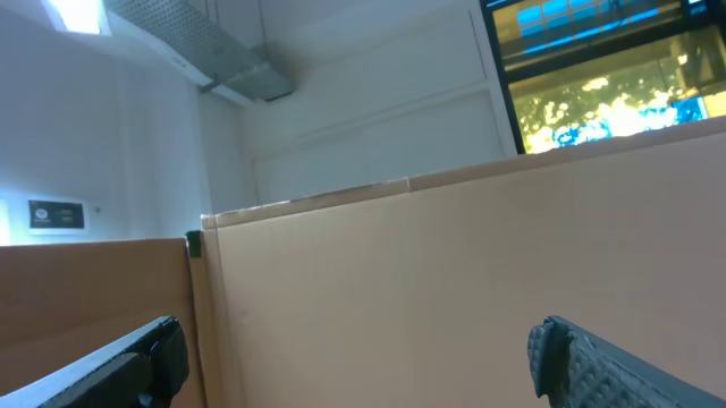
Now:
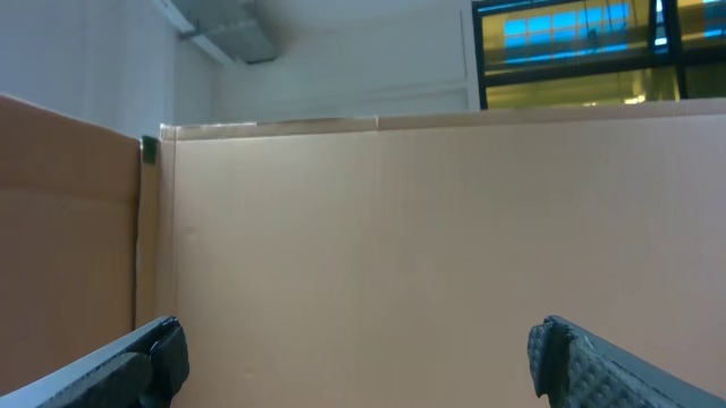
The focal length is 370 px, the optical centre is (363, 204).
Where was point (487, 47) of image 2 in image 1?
[501, 39]
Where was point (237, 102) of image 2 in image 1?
[263, 141]
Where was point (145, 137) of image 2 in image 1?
[189, 233]
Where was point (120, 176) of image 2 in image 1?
[173, 278]
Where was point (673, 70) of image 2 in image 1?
[715, 29]
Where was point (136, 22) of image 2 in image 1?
[159, 85]
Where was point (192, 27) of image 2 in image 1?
[210, 80]
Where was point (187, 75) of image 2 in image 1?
[213, 125]
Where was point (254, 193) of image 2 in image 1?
[299, 270]
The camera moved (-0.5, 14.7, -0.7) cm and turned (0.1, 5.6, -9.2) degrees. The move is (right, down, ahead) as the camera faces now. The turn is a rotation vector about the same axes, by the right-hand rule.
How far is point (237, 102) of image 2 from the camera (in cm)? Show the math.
Same point in image 1: (263, 141)
Lens distortion: small
Without the rotation = (263, 141) rotated by (-0.1, -5.6, 9.2) degrees = (235, 121)
Disparity in y = 121 - 102 = 19 px
Pixels from centre = 121 - 204 = -83 px
Depth = (focal length * move down - pixels from centre * move ahead) / disparity = (370 * 14.7 - (-83) * (-0.7)) / 19 = (5439 - 58.1) / 19 = 5380.9 / 19 = 283.2 cm
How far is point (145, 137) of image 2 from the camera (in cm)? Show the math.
Same point in image 1: (189, 233)
Lens distortion: small
Without the rotation = (189, 233) rotated by (-0.1, -5.6, 9.2) degrees = (140, 203)
Disparity in y = 203 - 137 = 66 px
Pixels from centre = 203 - 204 = -1 px
Depth = (focal length * move down - pixels from centre * move ahead) / disparity = (370 * 14.7 - (-1) * (-0.7)) / 66 = (5439 - 0.7) / 66 = 5438.3 / 66 = 82.4 cm
